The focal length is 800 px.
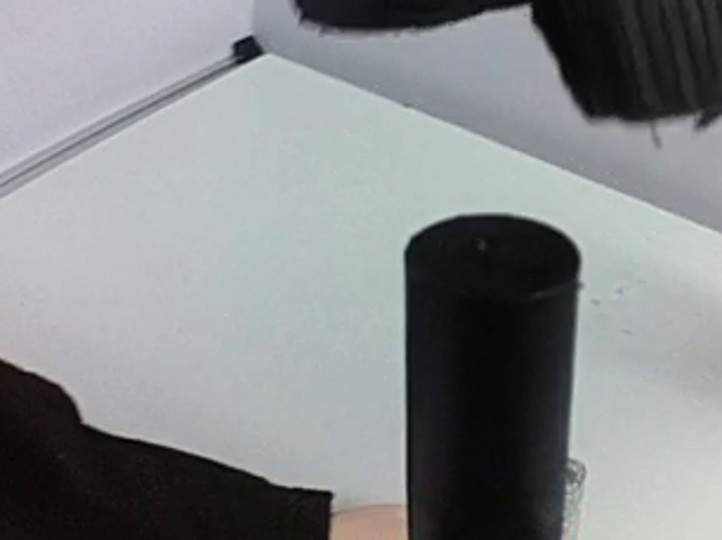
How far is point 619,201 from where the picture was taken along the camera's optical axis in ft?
2.15

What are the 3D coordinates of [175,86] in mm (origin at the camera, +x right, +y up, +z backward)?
(-184, 175, -760)

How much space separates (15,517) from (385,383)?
0.23 meters

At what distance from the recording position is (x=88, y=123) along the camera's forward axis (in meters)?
0.69

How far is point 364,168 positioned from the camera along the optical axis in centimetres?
65.1

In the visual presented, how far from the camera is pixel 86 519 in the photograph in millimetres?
330

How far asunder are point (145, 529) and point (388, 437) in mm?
155

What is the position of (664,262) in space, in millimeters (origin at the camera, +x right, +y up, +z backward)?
(234, 3, -592)

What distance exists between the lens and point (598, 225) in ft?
2.05

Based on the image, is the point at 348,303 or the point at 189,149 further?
the point at 189,149

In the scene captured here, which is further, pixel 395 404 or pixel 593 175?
pixel 593 175

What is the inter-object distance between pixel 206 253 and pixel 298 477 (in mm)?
191

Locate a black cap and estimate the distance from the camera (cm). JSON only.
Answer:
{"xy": [491, 406], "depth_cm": 6.5}

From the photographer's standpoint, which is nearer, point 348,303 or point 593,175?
point 348,303

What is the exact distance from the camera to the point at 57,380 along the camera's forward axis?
1.460ft

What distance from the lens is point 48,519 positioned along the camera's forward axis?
330 millimetres

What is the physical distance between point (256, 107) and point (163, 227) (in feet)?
0.64

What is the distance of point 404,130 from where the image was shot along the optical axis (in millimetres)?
705
